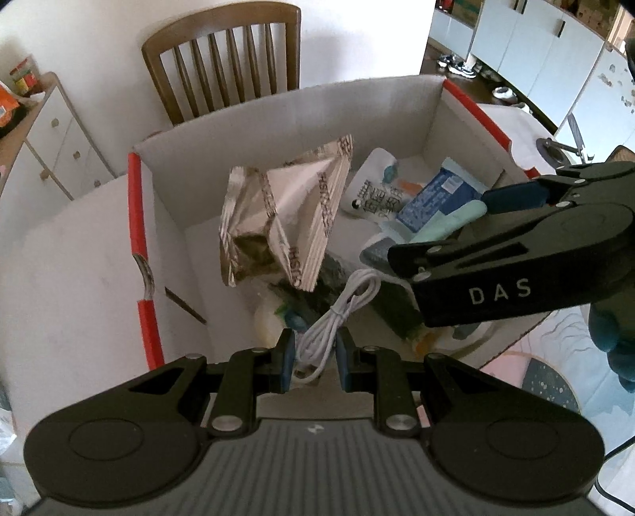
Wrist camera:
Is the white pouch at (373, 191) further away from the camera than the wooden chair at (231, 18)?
Nope.
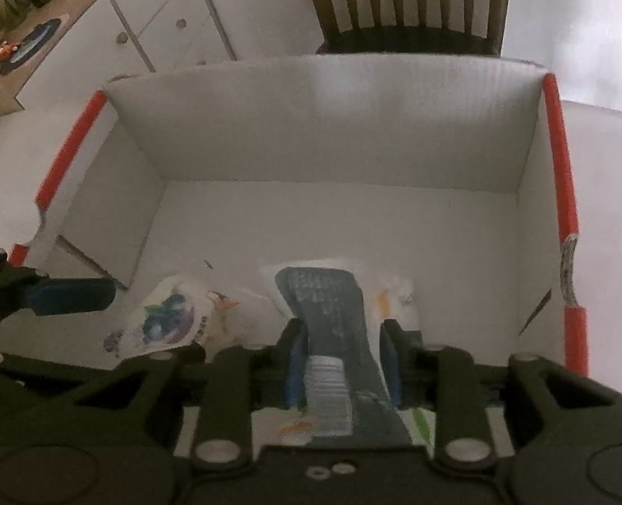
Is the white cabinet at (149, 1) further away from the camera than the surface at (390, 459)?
Yep.
